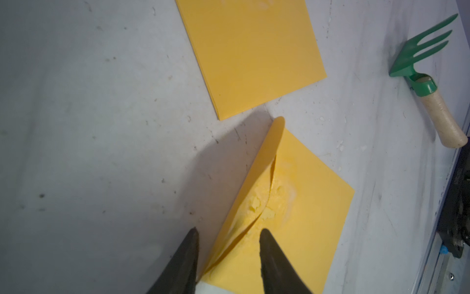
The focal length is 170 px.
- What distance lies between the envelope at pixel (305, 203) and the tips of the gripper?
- 2.3in
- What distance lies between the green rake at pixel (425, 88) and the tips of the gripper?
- 11.4in
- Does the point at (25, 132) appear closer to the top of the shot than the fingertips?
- yes
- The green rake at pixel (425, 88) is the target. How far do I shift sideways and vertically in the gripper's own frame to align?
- 9.5in to the right; 2.1in up
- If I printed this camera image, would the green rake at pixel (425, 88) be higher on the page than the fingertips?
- yes
